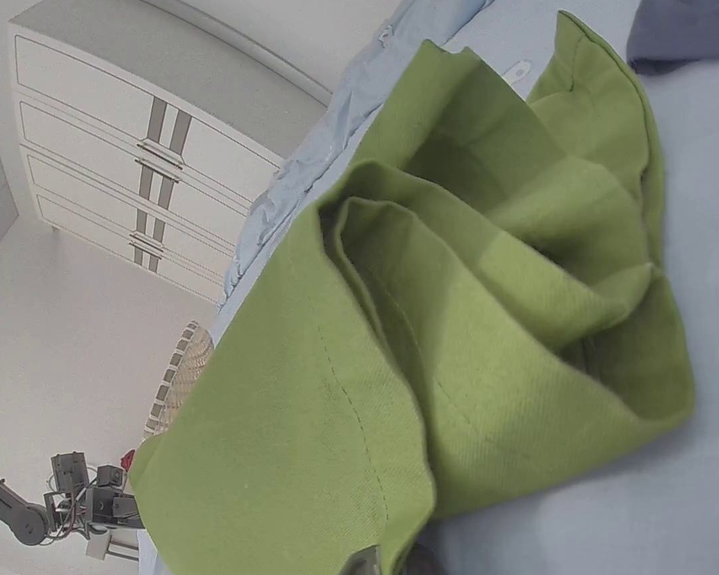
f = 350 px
> How much further from the lens than the spot at (607, 499) is the spot at (179, 301)?
[A] 436.2cm
[B] 266.3cm
[C] 99.3cm
[D] 162.6cm
[B] 266.3cm
> Which one is farther, camera-wise: the spot at (191, 305) or the spot at (172, 171)?
[A] the spot at (191, 305)
[B] the spot at (172, 171)
[A] the spot at (191, 305)
> Give me the range from the camera to the spot at (300, 289).
[A] 24.4cm
[B] 16.3cm
[C] 36.6cm
[D] 10.8cm
[D] 10.8cm
> Estimate the camera's range to the spot at (669, 219).
[A] 15.2cm
[B] 3.6cm
[C] 7.4cm
[D] 31.3cm
[C] 7.4cm
> If you measured straight from the spot at (300, 289) to the spot at (607, 499) with a ruler, what would you get?
[A] 4.9cm
[B] 13.9cm
[C] 9.8cm
[D] 6.9cm
[C] 9.8cm
> How far apart are the spot at (179, 301) and the spot at (172, 171) in real space, point to point?
[A] 145.2cm
[B] 34.1cm
[C] 16.5cm
[D] 70.4cm
[A] 145.2cm
